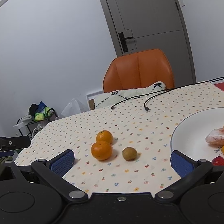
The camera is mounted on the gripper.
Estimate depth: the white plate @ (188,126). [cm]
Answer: 27.6
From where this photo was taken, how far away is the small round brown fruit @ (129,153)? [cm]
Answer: 28.1
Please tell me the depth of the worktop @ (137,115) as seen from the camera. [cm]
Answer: 45.9
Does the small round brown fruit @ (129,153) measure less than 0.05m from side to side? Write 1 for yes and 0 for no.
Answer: 1
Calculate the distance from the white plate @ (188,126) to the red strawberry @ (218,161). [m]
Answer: 0.107
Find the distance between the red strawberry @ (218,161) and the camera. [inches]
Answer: 7.0
